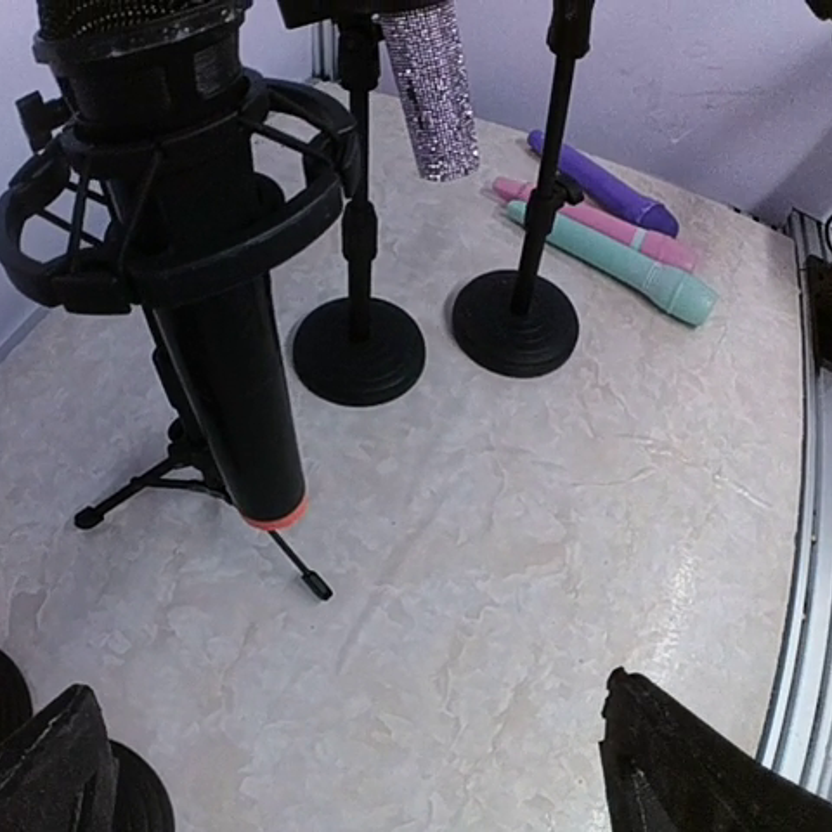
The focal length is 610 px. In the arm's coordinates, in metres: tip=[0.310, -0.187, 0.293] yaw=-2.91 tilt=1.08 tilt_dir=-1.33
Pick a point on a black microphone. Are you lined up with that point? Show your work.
Black microphone: pixel (148, 70)
Going straight down, the gripper lands at: (361, 778)
Gap right in the image ≈ -0.039 m
Gap up in the image ≈ 0.105 m
Image right, in the arm's axes = (cos(yaw), sin(yaw)) = (cos(-2.91), sin(-2.91)) = (-0.973, -0.230)
Image up, in the arm's axes = (-sin(yaw), cos(yaw)) = (0.230, -0.973)
Move = gap right × image right + gap up × image up = -0.039 × (-0.973, -0.230) + 0.105 × (0.230, -0.973) = (0.062, -0.093) m
New position = tip + move = (0.310, -0.187) + (0.062, -0.093) = (0.372, -0.280) m
Length of the move = √(0.062² + (-0.093)²) = 0.112 m
Lined up (within 0.02 m)? 0.112 ≥ 0.02, so no
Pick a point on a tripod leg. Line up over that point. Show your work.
Tripod leg: pixel (314, 581)
Going straight down, the gripper lands at: (361, 778)
Gap right in the image ≈ -0.028 m
Gap up in the image ≈ 0.125 m
Image right, in the arm's axes = (cos(yaw), sin(yaw)) = (cos(-2.91), sin(-2.91)) = (-0.973, -0.230)
Image up, in the arm's axes = (-sin(yaw), cos(yaw)) = (0.230, -0.973)
Move = gap right × image right + gap up × image up = -0.028 × (-0.973, -0.230) + 0.125 × (0.230, -0.973) = (0.056, -0.115) m
New position = tip + move = (0.310, -0.187) + (0.056, -0.115) = (0.366, -0.302) m
Length of the move = √(0.056² + (-0.115)²) = 0.128 m
Lined up before moving (within 0.02 m)? 0.128 ≥ 0.02, so no
